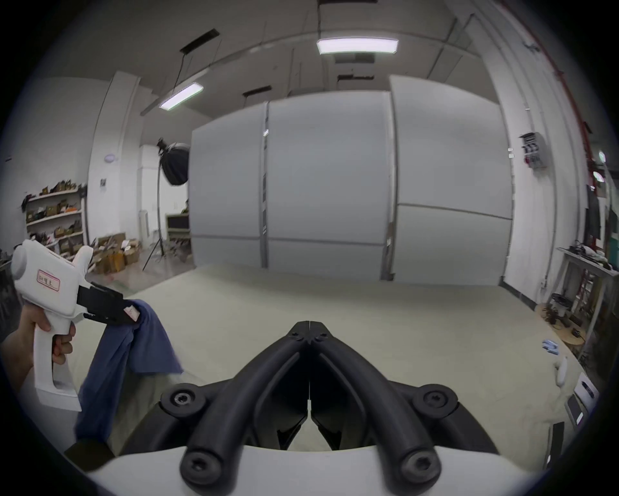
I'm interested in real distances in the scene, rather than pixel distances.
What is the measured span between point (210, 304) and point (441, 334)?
924mm

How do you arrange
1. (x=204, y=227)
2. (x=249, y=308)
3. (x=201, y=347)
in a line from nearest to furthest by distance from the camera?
(x=201, y=347) < (x=249, y=308) < (x=204, y=227)

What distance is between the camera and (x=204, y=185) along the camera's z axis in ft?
4.90

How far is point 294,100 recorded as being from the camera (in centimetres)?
122.5

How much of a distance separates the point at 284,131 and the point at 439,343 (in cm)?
165.4

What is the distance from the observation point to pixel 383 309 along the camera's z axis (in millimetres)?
695

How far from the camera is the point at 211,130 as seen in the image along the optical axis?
136.5 centimetres

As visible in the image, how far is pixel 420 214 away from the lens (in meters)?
1.27

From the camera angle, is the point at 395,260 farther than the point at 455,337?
Yes

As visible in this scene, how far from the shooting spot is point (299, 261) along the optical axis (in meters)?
1.53

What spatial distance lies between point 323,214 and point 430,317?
104.0cm

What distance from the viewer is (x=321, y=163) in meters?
1.32

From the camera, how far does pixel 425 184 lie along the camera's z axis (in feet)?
3.97

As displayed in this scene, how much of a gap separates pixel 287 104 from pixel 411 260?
5.474ft

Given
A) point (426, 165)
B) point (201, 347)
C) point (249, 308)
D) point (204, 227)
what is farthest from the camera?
point (204, 227)

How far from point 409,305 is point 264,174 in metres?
1.37

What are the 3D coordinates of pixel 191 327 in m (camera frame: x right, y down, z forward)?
(-0.424, 0.287, 0.536)

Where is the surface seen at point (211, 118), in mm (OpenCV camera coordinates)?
(-4719, -6256, 6586)

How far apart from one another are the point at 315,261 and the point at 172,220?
3.55 meters

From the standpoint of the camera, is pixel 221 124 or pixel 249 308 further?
pixel 221 124

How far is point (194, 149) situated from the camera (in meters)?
1.43

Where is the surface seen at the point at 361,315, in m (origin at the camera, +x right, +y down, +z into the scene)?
(0.203, 0.258, 0.666)

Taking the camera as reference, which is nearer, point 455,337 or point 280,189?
point 455,337
